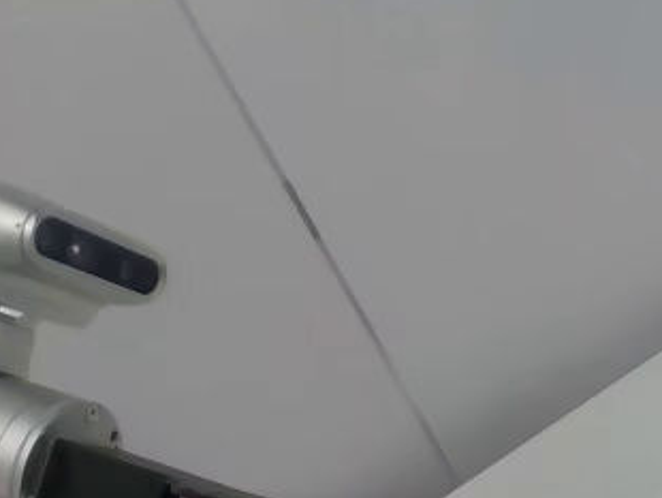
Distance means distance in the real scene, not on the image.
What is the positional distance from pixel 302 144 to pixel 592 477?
0.973 feet

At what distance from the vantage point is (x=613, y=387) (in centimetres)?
87.4

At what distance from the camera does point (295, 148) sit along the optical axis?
877mm

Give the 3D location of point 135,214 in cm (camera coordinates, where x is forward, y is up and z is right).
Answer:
(85.7, 2.1, -12.5)

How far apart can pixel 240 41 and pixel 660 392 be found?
13.98 inches

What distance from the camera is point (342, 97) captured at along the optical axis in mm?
879

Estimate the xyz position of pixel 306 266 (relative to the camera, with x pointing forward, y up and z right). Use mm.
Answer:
(884, -12, -17)

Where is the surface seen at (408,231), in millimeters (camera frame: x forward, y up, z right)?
(894, 12, 54)

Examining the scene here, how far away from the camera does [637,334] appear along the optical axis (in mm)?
927

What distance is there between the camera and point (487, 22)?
89.2 cm

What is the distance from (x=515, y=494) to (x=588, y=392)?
0.15m

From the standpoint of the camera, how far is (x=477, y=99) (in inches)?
35.24

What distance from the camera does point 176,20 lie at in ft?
2.80

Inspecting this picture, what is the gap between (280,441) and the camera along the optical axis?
88.7 centimetres

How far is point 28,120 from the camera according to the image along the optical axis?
834 mm

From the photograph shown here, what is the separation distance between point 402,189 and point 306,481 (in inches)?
8.38

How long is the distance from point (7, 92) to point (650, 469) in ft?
1.48

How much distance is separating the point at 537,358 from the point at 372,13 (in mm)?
265
